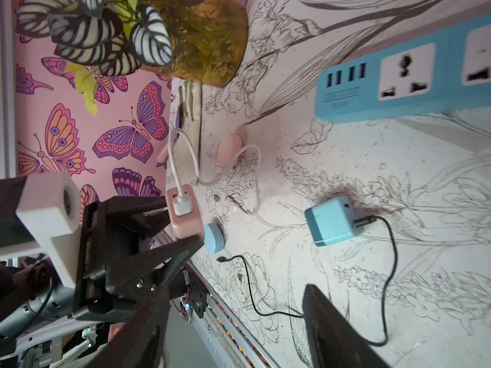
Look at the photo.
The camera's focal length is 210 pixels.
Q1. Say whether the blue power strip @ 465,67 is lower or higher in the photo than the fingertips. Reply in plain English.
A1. In the photo, the blue power strip @ 465,67 appears higher than the fingertips.

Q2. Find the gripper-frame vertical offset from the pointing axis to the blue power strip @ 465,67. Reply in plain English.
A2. The blue power strip @ 465,67 is 9 cm up.

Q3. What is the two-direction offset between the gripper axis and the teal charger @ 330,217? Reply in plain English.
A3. You'd move 10 cm to the right and 4 cm down.

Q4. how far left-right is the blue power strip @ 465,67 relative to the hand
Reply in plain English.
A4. Maybe 15 cm to the right.

